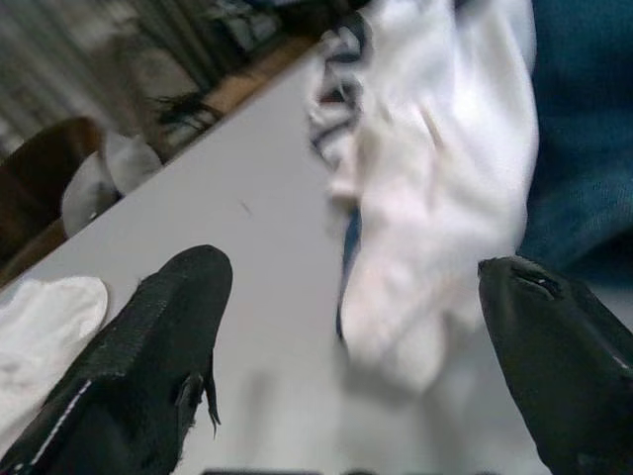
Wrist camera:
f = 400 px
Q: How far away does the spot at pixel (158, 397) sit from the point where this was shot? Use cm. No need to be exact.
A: about 7 cm
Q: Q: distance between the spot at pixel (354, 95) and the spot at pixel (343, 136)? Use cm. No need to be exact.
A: about 5 cm
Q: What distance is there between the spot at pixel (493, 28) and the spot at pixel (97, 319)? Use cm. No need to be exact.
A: about 38 cm
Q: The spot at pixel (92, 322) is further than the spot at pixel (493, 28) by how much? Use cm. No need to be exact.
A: about 18 cm
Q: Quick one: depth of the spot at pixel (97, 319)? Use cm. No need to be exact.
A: about 36 cm
